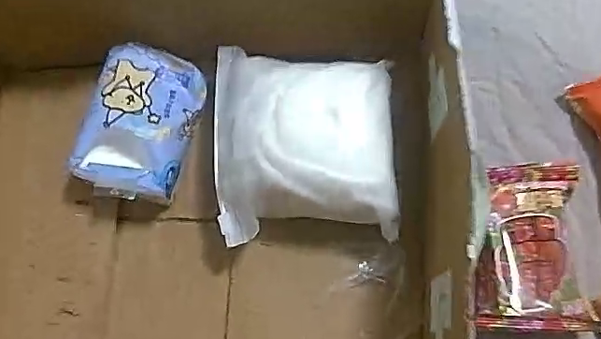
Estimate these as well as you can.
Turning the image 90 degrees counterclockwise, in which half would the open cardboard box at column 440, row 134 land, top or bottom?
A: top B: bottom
A
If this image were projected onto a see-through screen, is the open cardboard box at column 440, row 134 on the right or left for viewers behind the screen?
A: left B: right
A
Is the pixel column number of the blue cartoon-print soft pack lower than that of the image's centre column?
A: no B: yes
B
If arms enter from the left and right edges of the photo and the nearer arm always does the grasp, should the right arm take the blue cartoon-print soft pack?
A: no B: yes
A
